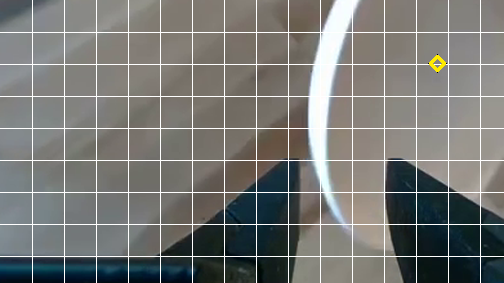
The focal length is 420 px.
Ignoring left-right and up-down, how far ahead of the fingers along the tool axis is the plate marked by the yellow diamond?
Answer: Around 122 mm.
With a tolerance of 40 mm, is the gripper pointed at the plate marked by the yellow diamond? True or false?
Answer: False.
